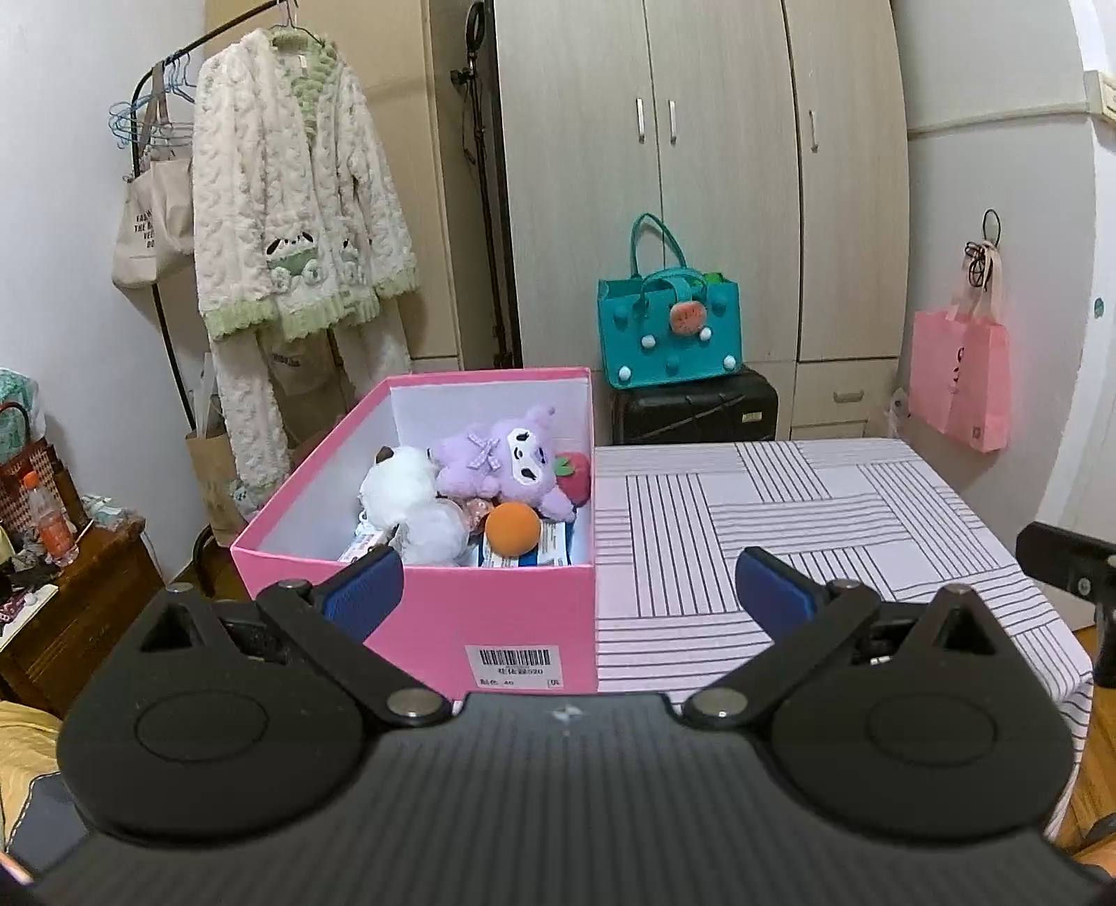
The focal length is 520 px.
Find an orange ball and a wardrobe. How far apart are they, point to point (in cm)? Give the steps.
Orange ball: pixel (513, 527), depth ≈ 37.1 cm
Wardrobe: pixel (753, 124), depth ≈ 100.5 cm
Gap in the image plane ≈ 92.0 cm
Depth gap = 100.5 - 37.1 = 63.4 cm
Total distance = √(gap in the image plane² + depth gap²) = √(92.0² + 63.4²) = 111.7 cm
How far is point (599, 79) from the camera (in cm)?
96.5
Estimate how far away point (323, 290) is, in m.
0.904
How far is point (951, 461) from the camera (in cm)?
101.0
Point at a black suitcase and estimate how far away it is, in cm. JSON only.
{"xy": [734, 407], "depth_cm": 105.3}
